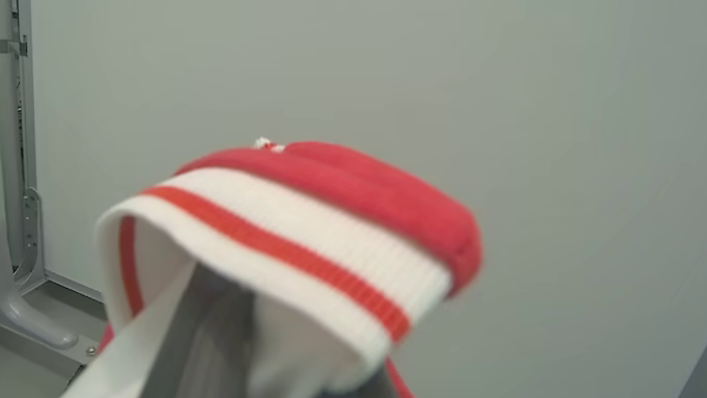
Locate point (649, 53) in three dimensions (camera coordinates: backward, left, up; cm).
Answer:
(-56.2, -29.0, 14.6)

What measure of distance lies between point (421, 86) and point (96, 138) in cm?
51.2

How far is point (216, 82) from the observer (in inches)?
26.89

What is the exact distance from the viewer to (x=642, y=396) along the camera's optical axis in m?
0.69

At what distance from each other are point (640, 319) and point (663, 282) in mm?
52

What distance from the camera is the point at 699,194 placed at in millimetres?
599

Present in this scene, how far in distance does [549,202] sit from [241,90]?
1.317ft

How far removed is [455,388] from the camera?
748mm

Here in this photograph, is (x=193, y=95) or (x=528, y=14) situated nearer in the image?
(x=528, y=14)

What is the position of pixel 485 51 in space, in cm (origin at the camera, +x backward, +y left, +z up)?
(-59.3, -14.2, 16.3)

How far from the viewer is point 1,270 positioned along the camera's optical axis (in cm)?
74.4

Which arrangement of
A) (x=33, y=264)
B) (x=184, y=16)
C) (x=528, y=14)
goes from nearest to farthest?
(x=528, y=14) < (x=184, y=16) < (x=33, y=264)

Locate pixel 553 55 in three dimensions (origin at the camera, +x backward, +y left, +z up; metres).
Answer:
(-0.581, -0.207, 0.152)

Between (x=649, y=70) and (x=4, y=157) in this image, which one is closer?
(x=649, y=70)

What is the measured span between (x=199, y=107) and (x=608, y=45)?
49.2cm

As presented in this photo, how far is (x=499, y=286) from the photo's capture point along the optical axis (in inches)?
26.91

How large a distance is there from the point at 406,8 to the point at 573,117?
0.22 meters

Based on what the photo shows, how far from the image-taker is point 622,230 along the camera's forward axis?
2.064 feet

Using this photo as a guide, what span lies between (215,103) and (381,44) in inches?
9.48

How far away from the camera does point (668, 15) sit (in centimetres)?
54.6

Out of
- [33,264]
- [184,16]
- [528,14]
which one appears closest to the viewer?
[528,14]

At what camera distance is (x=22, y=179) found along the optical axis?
0.82 m
